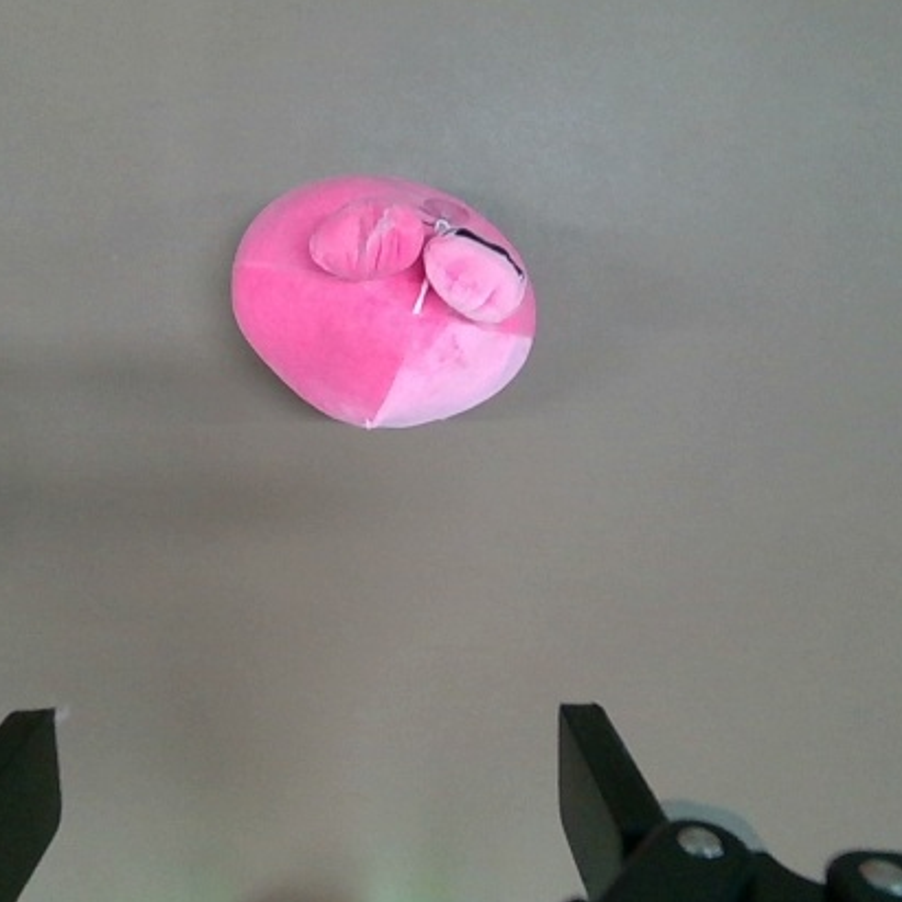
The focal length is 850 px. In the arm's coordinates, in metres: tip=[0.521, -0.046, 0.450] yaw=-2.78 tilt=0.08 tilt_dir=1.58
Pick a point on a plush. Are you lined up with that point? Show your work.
Plush: pixel (382, 295)
Going straight down, the gripper lands at: (356, 408)
Error right in the picture ≈ 0.015 m
Error up in the picture ≈ 0.066 m
Picture right, in the arm's axes = (cos(yaw), sin(yaw)) = (cos(-2.78), sin(-2.78)) = (-0.935, -0.354)
Picture up, in the arm's axes = (-sin(yaw), cos(yaw)) = (0.354, -0.935)
Move = error right · picture right + error up · picture up = 0.015 · (-0.935, -0.354) + 0.066 · (0.354, -0.935) = (0.009, -0.067) m
Target = tip + move = (0.521, -0.046) + (0.009, -0.067) = (0.530, -0.113) m
Length of the move = √(0.009² + (-0.067)²) = 0.068 m
Lined up (within 0.02 m)? 0.068 ≥ 0.02, so no
